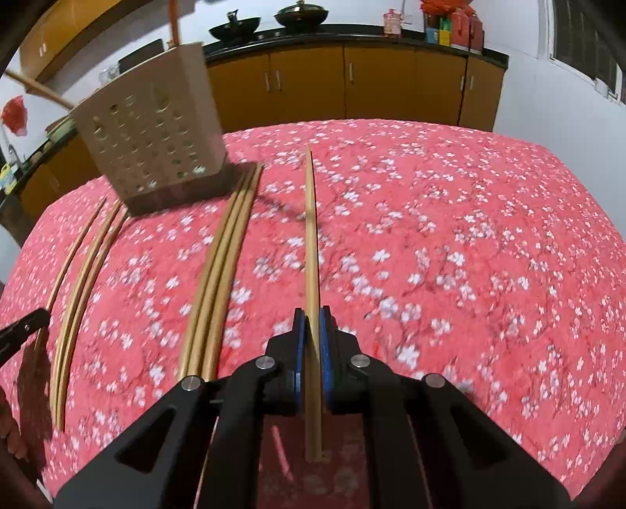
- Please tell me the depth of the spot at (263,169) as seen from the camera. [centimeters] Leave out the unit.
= 23.6
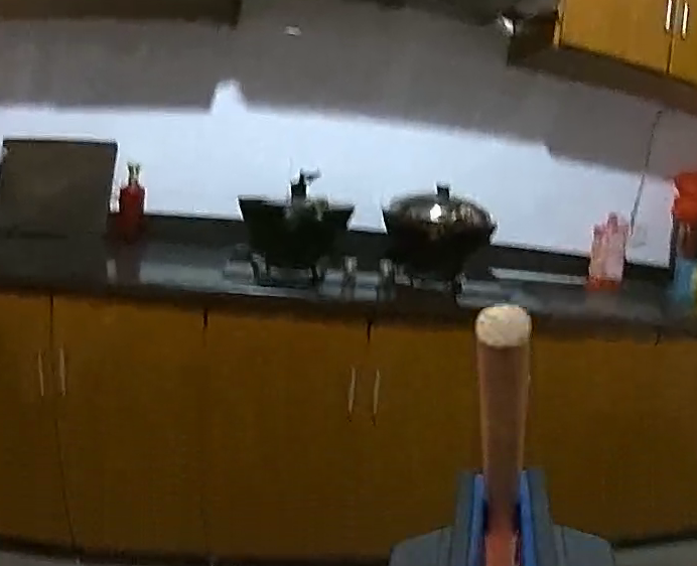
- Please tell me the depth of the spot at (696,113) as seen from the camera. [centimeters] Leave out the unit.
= 200.5
